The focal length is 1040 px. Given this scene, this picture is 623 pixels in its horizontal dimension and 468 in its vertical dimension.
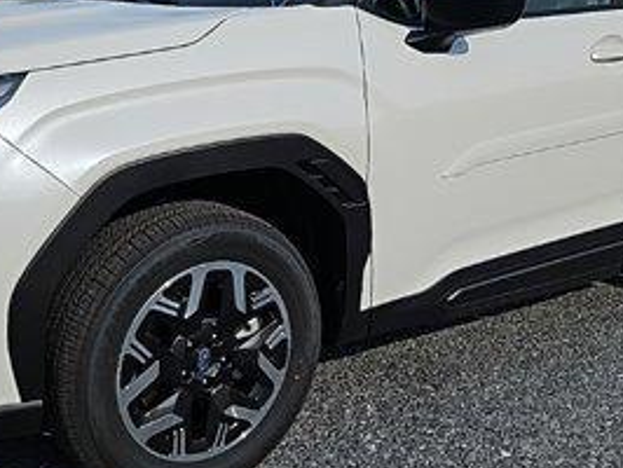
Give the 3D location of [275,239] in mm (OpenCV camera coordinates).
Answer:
(-95, 14, 2673)

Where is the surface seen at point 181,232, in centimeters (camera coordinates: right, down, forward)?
(-31, 0, 250)

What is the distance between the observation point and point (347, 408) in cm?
325

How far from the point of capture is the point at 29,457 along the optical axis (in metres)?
2.89

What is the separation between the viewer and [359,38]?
276cm

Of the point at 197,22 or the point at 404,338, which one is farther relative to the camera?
the point at 404,338

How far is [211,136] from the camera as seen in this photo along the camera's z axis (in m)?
2.50

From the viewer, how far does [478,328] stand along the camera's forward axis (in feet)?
13.0

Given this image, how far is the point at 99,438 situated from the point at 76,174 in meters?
0.64

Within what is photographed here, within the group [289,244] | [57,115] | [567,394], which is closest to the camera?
[57,115]

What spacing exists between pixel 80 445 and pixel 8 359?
0.29 m

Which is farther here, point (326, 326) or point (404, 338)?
point (404, 338)

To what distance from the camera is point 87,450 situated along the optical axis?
8.10 ft

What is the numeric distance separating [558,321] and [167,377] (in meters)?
2.00

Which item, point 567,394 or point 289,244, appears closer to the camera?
point 289,244

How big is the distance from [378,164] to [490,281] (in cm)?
63

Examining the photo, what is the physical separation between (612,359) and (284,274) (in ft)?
5.11

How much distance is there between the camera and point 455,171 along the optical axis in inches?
117

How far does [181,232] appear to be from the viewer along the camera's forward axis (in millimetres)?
2496

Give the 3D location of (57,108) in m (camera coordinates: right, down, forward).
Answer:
(-0.57, -0.28, 2.28)

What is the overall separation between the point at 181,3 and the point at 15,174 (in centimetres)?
96

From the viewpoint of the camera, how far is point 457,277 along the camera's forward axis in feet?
10.2

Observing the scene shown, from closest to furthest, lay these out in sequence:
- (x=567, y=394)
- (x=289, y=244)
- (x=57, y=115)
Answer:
(x=57, y=115) < (x=289, y=244) < (x=567, y=394)
